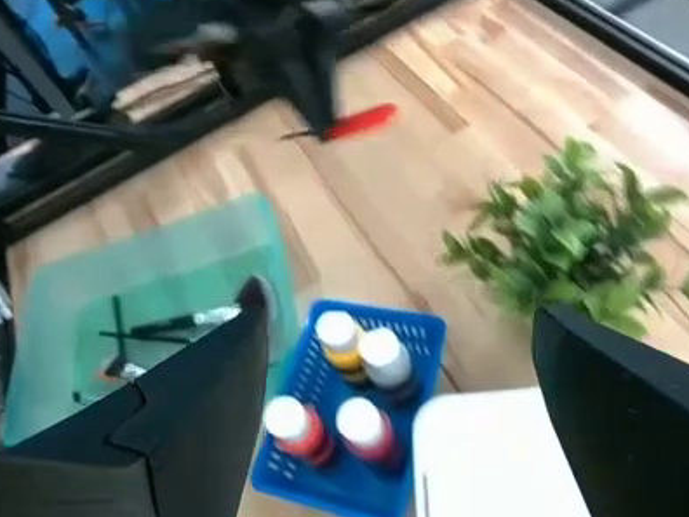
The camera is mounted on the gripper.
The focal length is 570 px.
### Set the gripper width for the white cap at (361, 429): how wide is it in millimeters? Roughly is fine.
30

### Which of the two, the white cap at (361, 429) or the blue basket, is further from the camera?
blue basket

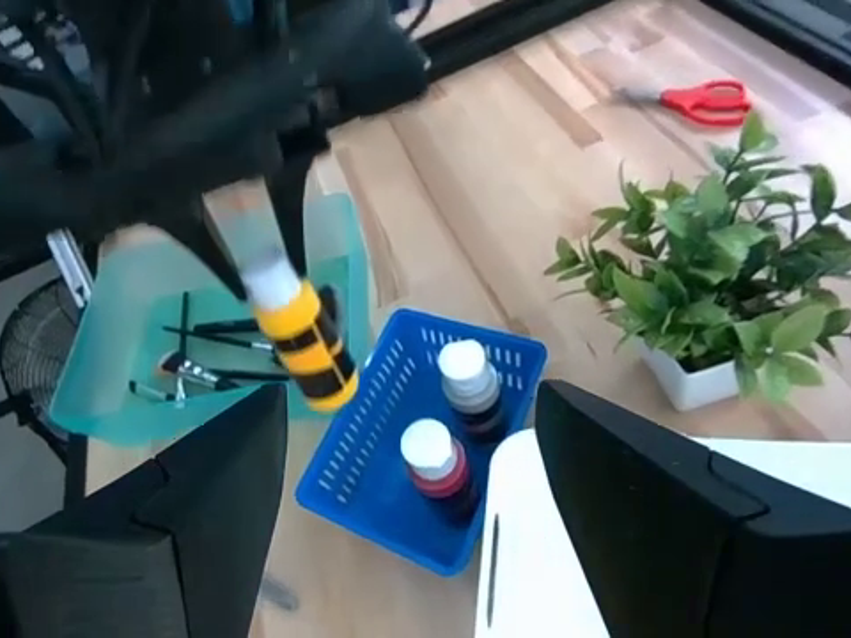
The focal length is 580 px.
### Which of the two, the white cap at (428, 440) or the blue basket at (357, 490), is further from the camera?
blue basket

